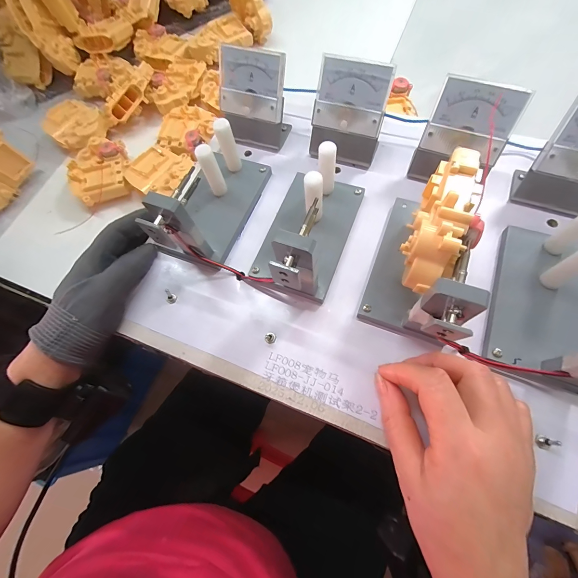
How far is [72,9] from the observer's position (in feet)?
1.496

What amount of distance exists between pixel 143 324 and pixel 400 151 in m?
0.297

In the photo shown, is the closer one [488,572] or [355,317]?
[488,572]

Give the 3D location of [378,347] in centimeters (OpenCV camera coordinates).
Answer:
(7.1, 4.6, 23.9)

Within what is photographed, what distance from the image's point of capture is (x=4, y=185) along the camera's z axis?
0.397 metres

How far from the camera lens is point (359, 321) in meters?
0.248

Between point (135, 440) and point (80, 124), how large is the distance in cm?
46.0

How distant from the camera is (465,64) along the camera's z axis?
1.508 ft

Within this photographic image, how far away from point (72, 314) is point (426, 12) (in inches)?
27.13

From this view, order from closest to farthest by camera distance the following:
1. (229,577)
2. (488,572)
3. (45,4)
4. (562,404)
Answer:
(488,572) → (562,404) → (229,577) → (45,4)

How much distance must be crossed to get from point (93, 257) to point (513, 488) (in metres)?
0.330

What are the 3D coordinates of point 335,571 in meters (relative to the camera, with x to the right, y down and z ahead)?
(0.061, 0.369, 0.394)

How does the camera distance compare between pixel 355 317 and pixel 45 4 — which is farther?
pixel 45 4

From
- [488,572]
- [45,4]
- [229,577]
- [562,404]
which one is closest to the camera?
[488,572]

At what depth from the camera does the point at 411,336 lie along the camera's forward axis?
24.0 cm

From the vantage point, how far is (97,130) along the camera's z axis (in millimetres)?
421

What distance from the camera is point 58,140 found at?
420 mm

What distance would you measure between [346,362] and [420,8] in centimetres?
63.2

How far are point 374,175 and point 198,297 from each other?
0.686 ft

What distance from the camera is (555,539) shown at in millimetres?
627

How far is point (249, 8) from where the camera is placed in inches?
18.34

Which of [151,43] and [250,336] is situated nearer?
[250,336]

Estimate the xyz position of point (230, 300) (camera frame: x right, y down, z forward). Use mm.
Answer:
(-51, 10, 266)
